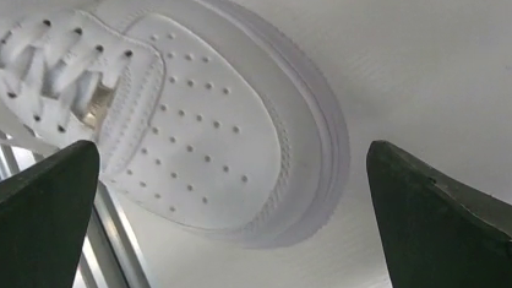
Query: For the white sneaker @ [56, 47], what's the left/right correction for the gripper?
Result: Roughly 0.072m left.
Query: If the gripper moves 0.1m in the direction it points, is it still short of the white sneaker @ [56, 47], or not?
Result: No.
